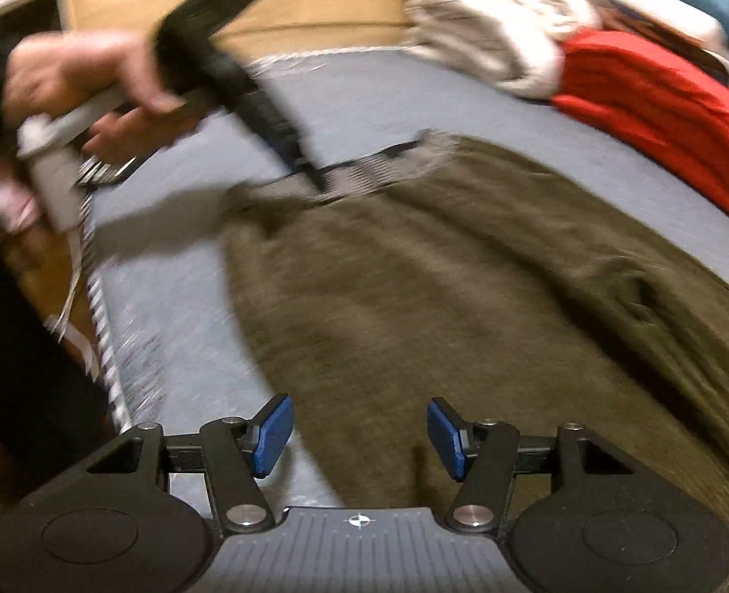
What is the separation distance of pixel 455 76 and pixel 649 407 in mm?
976

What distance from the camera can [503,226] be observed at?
34.2cm

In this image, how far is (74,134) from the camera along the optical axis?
0.22m

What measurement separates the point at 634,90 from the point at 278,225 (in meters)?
0.78

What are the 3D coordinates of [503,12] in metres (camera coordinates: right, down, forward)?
(0.341, -0.712, 0.720)

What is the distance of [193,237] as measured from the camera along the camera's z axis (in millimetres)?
335

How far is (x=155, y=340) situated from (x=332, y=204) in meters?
0.20

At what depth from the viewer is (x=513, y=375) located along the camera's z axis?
23.6 cm

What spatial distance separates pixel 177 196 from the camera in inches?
15.47

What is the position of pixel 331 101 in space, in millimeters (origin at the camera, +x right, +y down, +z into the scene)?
(-62, -373, 672)

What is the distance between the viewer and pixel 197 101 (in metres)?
0.23

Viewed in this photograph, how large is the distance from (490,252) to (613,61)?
0.67 meters

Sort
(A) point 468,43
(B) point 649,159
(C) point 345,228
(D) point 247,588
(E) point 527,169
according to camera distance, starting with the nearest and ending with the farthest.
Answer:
1. (D) point 247,588
2. (C) point 345,228
3. (E) point 527,169
4. (B) point 649,159
5. (A) point 468,43

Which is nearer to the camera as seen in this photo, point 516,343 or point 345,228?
point 516,343

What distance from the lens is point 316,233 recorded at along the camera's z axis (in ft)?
1.07

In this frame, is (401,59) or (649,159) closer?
(649,159)

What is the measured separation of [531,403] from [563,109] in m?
0.83

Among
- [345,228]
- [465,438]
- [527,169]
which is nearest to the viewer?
[465,438]

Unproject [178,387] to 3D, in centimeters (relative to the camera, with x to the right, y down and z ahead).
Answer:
(-12.0, 5.8, 22.3)

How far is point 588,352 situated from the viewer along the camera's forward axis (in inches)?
9.55

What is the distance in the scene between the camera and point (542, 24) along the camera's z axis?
0.69m

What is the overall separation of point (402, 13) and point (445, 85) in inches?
17.70

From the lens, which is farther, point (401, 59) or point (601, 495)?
point (401, 59)
